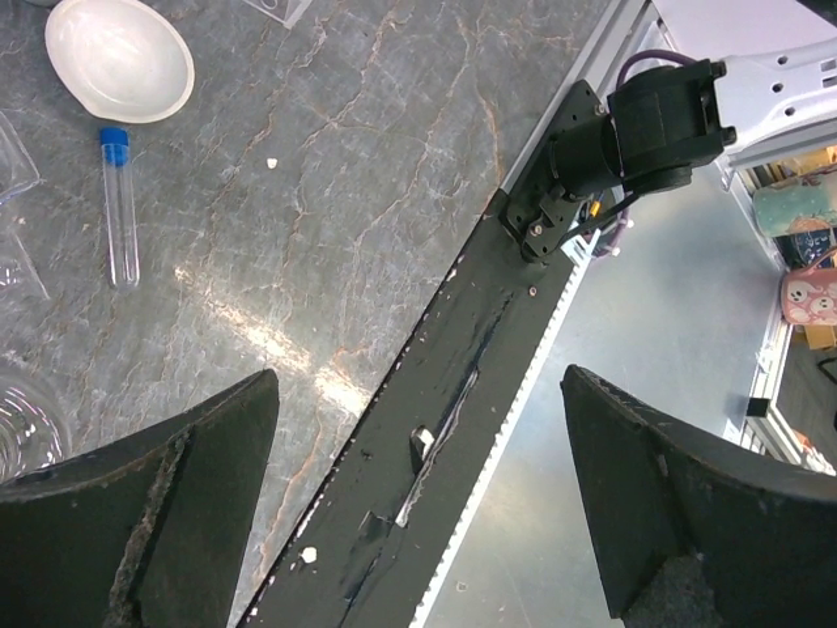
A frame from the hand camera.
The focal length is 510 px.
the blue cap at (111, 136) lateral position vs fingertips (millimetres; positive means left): +162
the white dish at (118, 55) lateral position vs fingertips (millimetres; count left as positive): +158
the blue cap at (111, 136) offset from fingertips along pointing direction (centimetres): 16.0
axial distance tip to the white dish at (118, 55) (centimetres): 19.2
